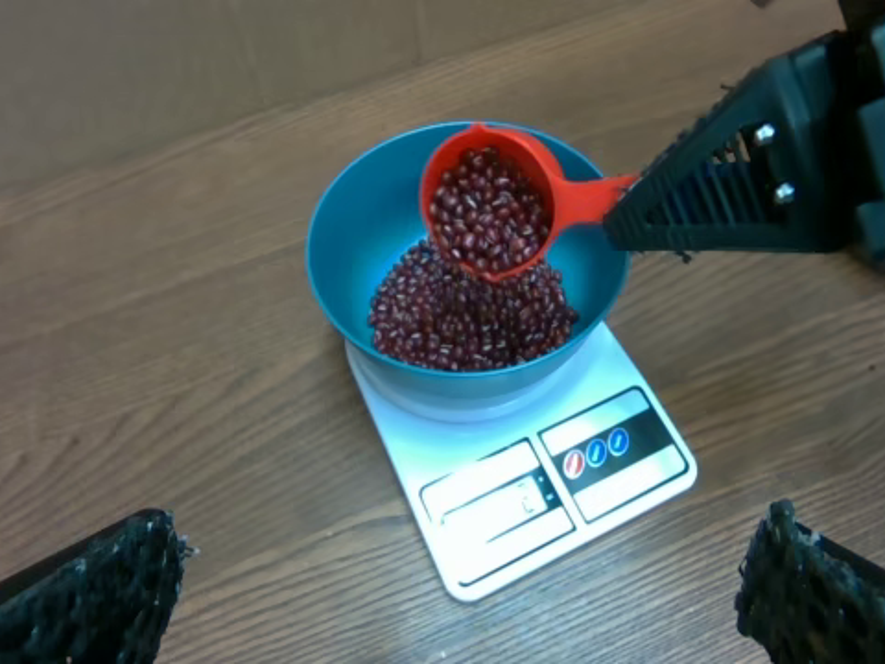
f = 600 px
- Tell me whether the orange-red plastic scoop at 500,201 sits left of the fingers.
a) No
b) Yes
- a
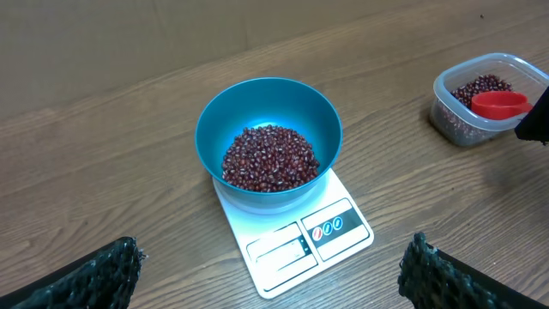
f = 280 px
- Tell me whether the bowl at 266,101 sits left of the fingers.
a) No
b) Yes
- b
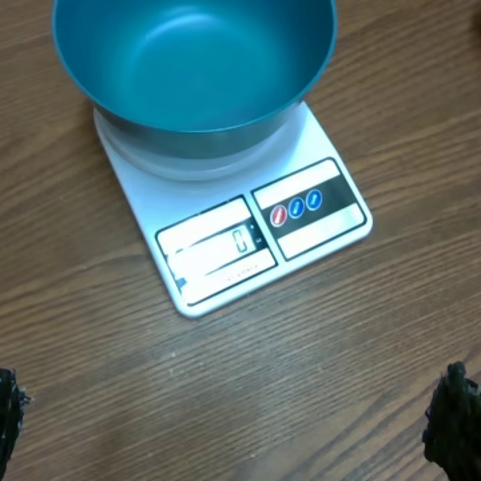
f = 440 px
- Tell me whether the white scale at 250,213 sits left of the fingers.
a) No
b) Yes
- a
